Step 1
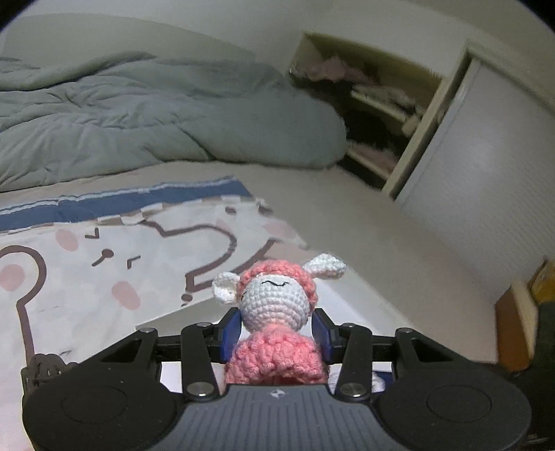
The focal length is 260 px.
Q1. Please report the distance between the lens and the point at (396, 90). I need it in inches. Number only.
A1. 36.3

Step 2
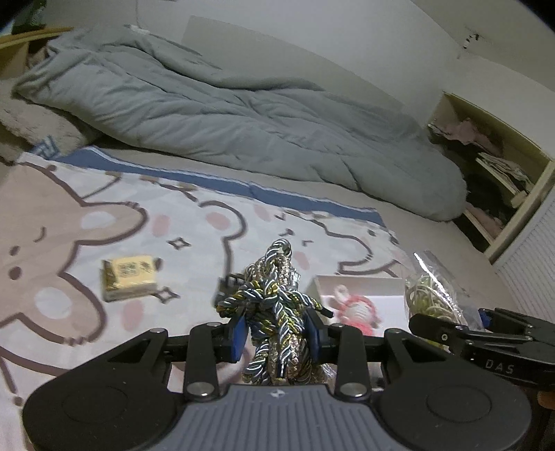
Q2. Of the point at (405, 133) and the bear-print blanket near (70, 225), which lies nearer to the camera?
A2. bear-print blanket near (70, 225)

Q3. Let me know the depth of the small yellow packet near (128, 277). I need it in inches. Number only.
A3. 11.4

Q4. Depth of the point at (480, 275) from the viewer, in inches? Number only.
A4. 31.0

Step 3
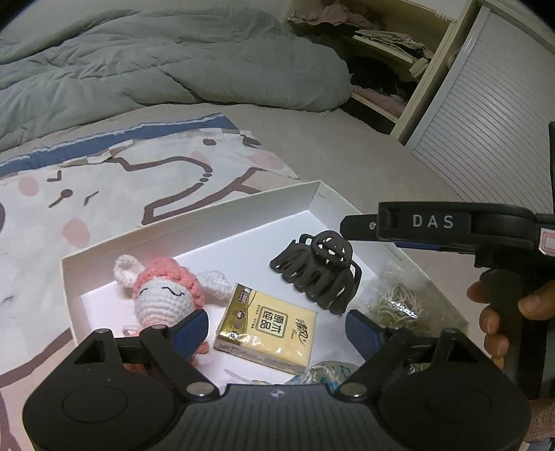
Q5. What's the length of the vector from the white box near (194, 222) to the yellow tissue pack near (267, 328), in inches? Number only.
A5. 4.7

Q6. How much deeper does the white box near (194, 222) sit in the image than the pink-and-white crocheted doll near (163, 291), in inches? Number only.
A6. 2.9

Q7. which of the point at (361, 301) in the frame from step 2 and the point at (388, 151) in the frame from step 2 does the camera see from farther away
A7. point at (388, 151) in the frame from step 2

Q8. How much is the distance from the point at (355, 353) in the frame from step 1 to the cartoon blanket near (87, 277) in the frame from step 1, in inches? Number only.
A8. 12.4

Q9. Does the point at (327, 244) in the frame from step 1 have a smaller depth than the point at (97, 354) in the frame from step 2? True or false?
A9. false

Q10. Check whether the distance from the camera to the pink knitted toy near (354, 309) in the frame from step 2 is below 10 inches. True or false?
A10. false

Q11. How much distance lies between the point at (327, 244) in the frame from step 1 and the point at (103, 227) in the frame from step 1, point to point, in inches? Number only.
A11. 17.4

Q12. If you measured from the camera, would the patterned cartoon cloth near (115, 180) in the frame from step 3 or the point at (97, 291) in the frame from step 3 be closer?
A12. point at (97, 291) in the frame from step 3

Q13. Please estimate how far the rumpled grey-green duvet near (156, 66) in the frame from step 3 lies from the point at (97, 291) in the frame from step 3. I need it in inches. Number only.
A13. 21.4

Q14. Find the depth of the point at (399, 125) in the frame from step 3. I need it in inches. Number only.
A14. 32.2

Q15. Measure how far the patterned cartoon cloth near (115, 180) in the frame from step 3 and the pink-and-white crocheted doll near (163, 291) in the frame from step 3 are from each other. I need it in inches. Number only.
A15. 8.3

